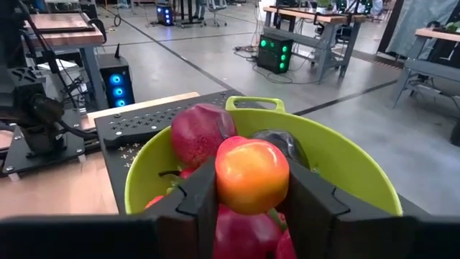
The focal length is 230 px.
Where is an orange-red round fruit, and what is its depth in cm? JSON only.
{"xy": [251, 173], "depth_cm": 8.6}
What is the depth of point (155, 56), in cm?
394.0
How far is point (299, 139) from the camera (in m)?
0.20
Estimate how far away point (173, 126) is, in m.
0.16
